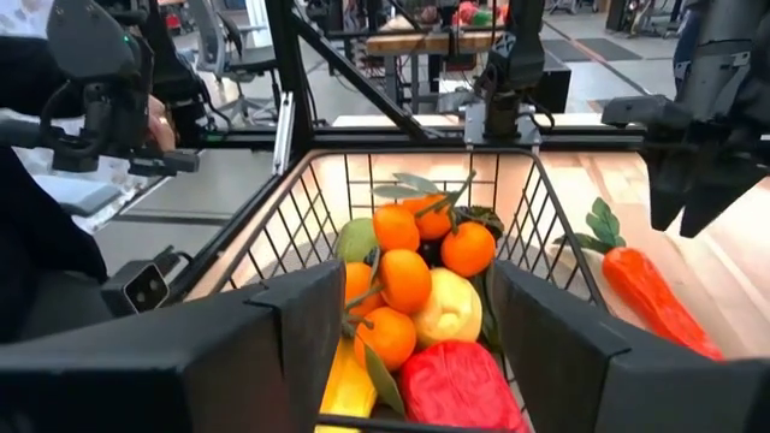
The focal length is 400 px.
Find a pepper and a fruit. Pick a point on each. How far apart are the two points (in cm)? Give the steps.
Pepper: pixel (452, 384), depth ≈ 22.5 cm
Fruit: pixel (389, 337), depth ≈ 25.0 cm
Gap across the image ≈ 4.1 cm
Depth gap = 25.0 - 22.5 = 2.5 cm
Distance = √(gap across the image² + depth gap²) = √(4.1² + 2.5²) = 4.8 cm
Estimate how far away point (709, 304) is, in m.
0.36
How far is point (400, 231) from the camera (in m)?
0.29
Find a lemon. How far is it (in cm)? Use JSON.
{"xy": [448, 320], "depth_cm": 26.7}
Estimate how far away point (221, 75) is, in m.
2.82
